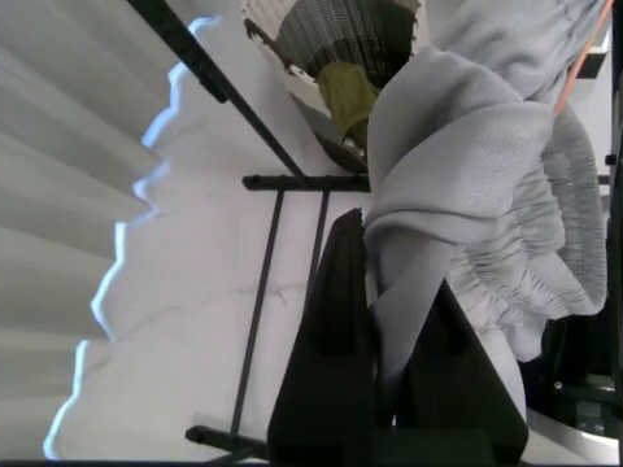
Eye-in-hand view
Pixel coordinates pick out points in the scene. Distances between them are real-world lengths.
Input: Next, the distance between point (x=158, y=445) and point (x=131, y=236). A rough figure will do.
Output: 646 millimetres
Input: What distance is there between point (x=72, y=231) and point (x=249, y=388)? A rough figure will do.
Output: 683 millimetres
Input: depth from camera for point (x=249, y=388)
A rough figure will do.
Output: 1099 millimetres
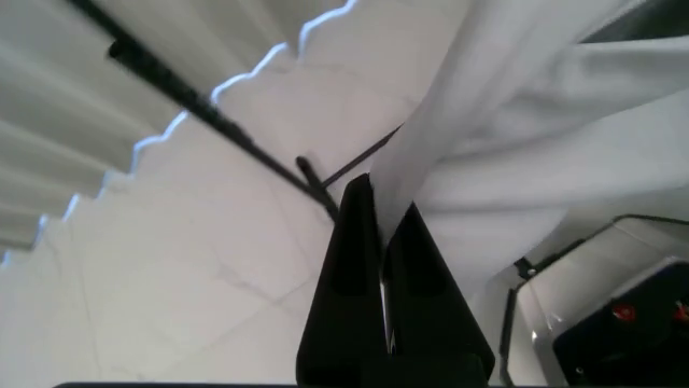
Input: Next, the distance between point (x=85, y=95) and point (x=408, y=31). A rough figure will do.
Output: 1058 millimetres
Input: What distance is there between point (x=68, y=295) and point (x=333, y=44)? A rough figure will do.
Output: 1328 millimetres
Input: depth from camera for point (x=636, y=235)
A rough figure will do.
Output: 631 millimetres
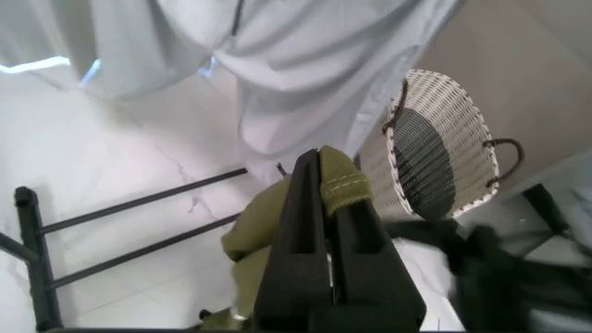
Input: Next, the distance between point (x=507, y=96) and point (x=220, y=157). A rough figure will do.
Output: 1175 millimetres
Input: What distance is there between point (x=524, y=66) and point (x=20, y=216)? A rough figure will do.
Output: 1706 millimetres
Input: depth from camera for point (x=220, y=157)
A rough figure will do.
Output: 1015 millimetres
